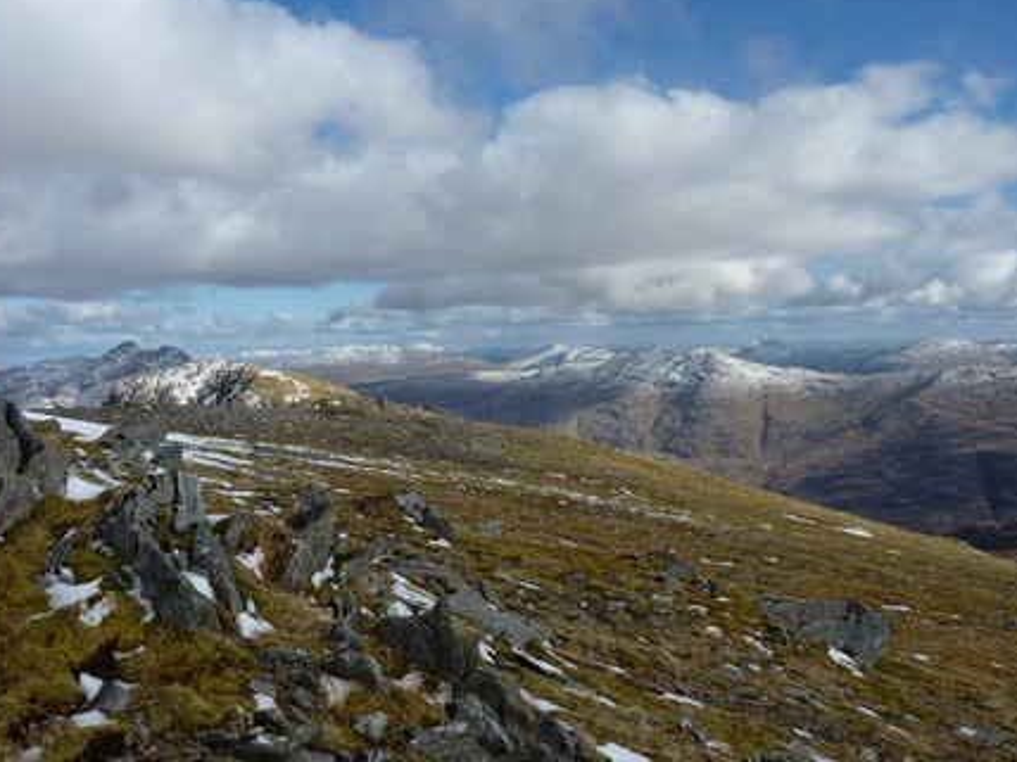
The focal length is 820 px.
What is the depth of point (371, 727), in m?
3.875
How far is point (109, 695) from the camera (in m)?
3.785
